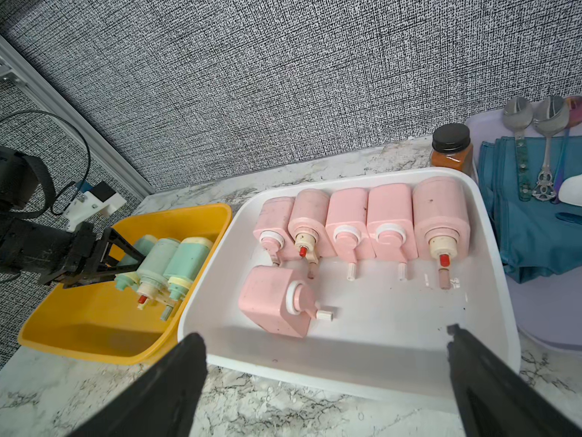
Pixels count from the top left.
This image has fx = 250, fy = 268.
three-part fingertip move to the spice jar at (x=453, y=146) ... 0.154 m to the right, then 0.012 m up, then 0.246 m forward
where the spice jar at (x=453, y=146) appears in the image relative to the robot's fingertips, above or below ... above
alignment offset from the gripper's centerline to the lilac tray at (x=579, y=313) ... 0.243 m to the right, then 0.105 m down
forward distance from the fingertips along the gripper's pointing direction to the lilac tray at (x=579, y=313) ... 0.112 m
